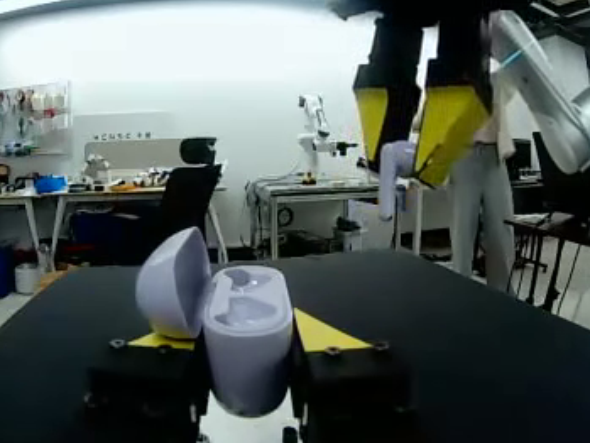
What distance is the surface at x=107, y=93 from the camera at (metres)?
2.683 m.
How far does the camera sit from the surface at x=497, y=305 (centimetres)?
44.0 cm.
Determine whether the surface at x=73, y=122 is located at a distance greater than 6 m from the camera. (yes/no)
No.
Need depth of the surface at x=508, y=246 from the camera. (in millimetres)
1649 mm.
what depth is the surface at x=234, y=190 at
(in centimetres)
304.7 cm.
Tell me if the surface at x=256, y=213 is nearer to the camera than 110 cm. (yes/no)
No.
